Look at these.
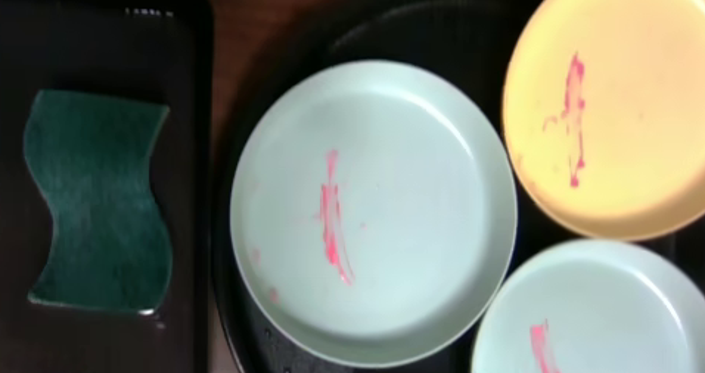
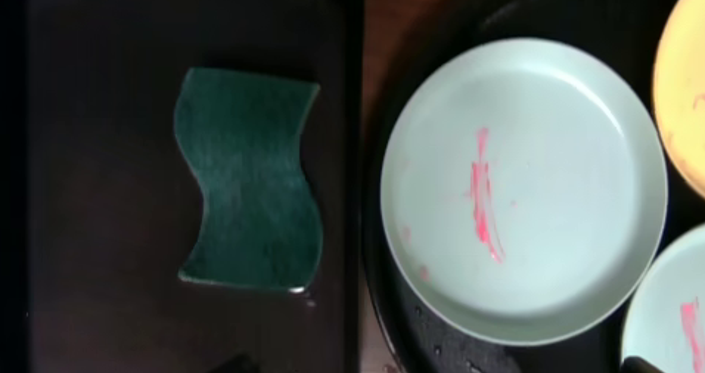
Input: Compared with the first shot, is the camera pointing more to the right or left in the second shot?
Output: left
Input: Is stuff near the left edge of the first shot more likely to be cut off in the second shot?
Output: no
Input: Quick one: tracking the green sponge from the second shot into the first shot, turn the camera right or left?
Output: left
